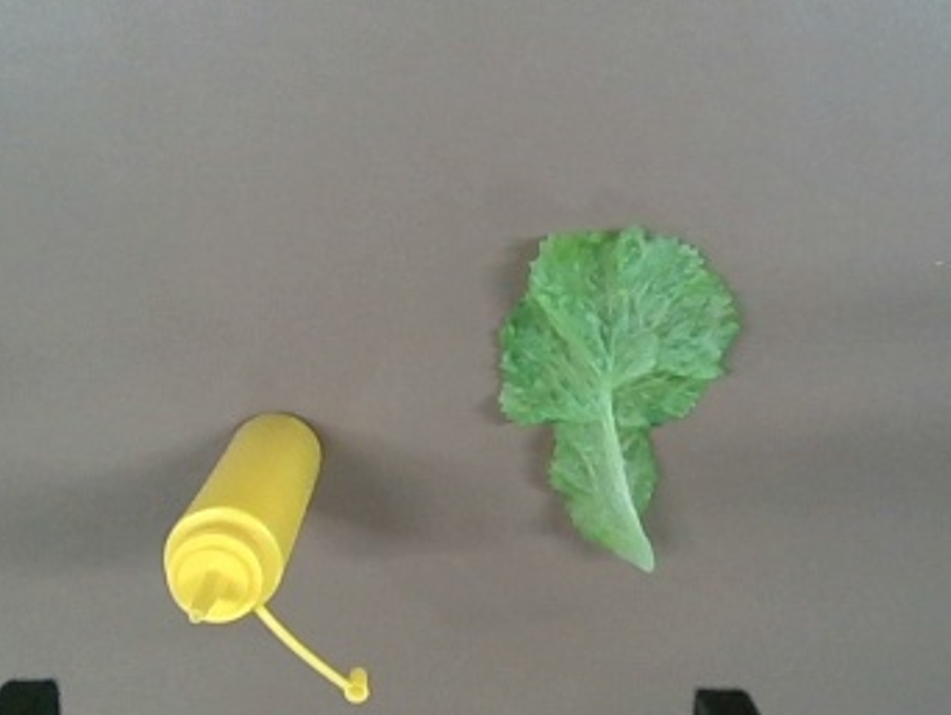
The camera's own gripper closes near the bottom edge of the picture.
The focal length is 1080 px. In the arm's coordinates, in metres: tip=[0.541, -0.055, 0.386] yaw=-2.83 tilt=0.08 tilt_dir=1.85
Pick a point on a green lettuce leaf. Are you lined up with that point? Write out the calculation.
Green lettuce leaf: at (618, 346)
Going straight down, the gripper lands at: (429, 288)
Error right in the picture ≈ 0.094 m
Error up in the picture ≈ -0.026 m
Picture right, in the arm's axes = (cos(yaw), sin(yaw)) = (cos(-2.83), sin(-2.83)) = (-0.952, -0.307)
Picture up, in the arm's axes = (-sin(yaw), cos(yaw)) = (0.307, -0.952)
Move = error right · picture right + error up · picture up = 0.094 · (-0.952, -0.307) + (-0.026) · (0.307, -0.952) = (-0.097, -0.004) m
New position = tip + move = (0.541, -0.055) + (-0.097, -0.004) = (0.444, -0.059) m
Length of the move = √((-0.097)² + (-0.004)²) = 0.097 m
Lined up (within 0.02 m)? 0.097 ≥ 0.02, so no
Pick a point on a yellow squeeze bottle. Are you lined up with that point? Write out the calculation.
Yellow squeeze bottle: at (246, 521)
Going straight down, the gripper lands at: (429, 288)
Error right in the picture ≈ -0.072 m
Error up in the picture ≈ -0.071 m
Picture right, in the arm's axes = (cos(yaw), sin(yaw)) = (cos(-2.83), sin(-2.83)) = (-0.952, -0.307)
Picture up, in the arm's axes = (-sin(yaw), cos(yaw)) = (0.307, -0.952)
Move = error right · picture right + error up · picture up = -0.072 · (-0.952, -0.307) + (-0.071) · (0.307, -0.952) = (0.047, 0.090) m
New position = tip + move = (0.541, -0.055) + (0.047, 0.090) = (0.588, 0.035) m
Length of the move = √(0.047² + 0.090²) = 0.102 m
Lined up (within 0.02 m)? 0.102 ≥ 0.02, so no
